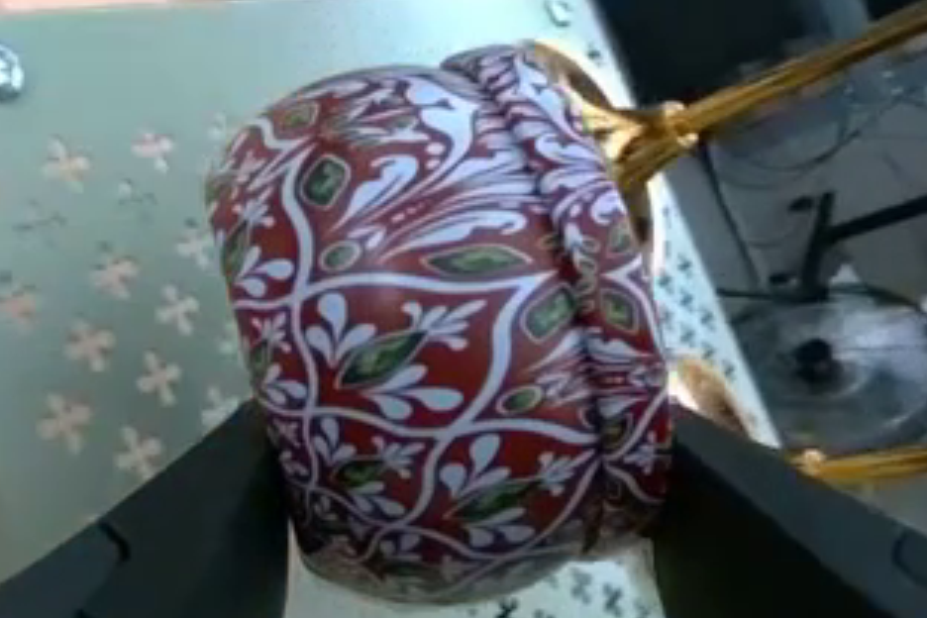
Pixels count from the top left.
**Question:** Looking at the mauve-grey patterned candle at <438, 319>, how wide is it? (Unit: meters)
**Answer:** 0.038 m.

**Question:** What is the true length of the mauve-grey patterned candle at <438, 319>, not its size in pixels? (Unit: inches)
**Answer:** 2.1 in.

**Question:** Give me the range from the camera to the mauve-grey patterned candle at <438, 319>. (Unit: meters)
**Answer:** 0.085 m.

